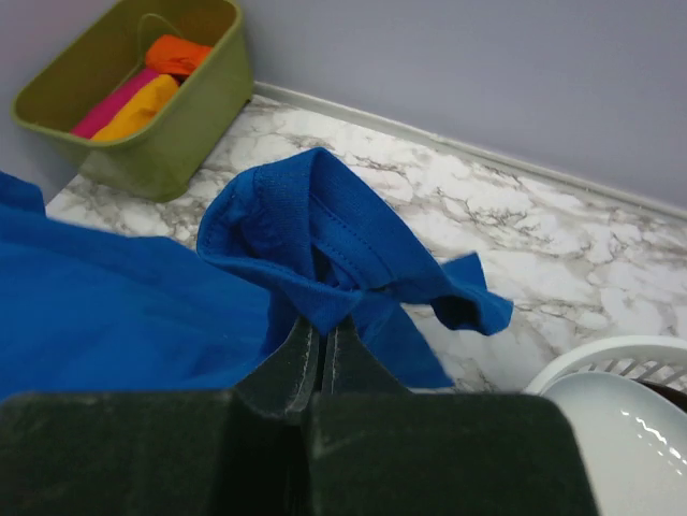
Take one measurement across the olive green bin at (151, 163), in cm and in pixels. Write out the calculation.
True size ≈ 29.7 cm
Edges: (86, 31), (219, 137)
Size in pixels = √((219 − 86)² + (137 − 31)²) = 170 px
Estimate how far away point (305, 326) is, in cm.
12.2
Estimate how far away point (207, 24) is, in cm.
80.4
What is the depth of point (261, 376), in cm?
8.6
